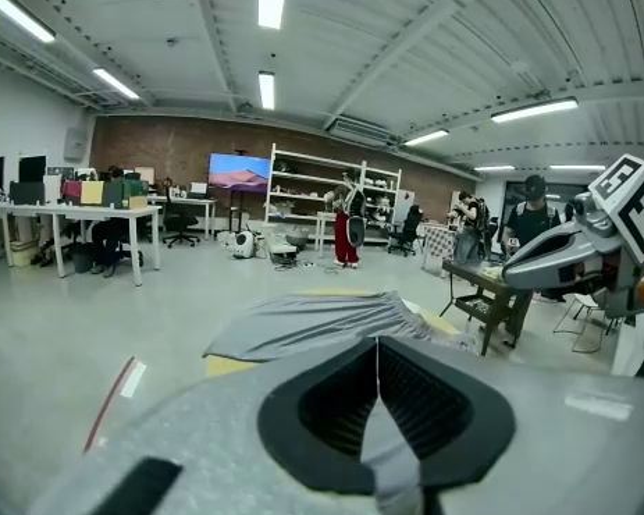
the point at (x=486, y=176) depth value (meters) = 4.81
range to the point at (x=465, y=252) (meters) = 2.86
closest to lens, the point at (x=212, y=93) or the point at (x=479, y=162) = point at (x=212, y=93)
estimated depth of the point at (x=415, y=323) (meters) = 0.52
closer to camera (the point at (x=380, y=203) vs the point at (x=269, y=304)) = point at (x=269, y=304)
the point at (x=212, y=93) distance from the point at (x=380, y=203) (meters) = 4.49
